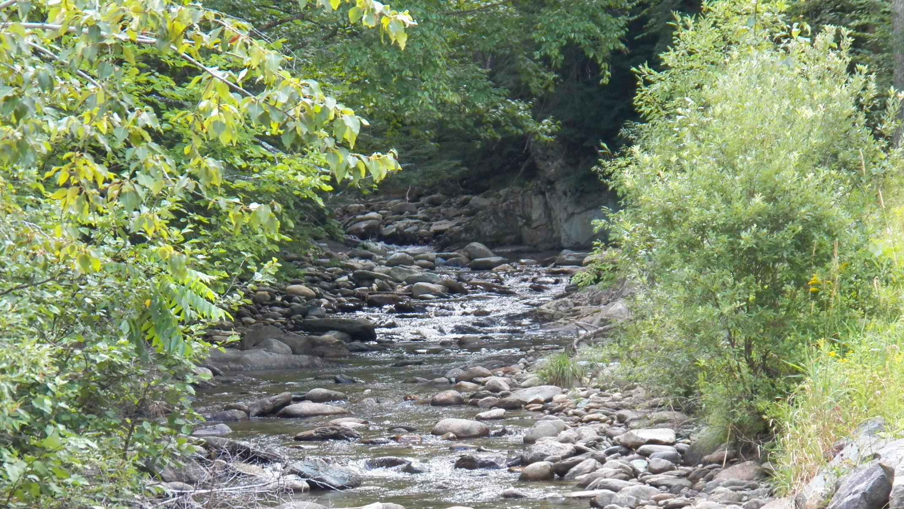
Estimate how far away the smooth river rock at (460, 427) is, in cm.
2790.6
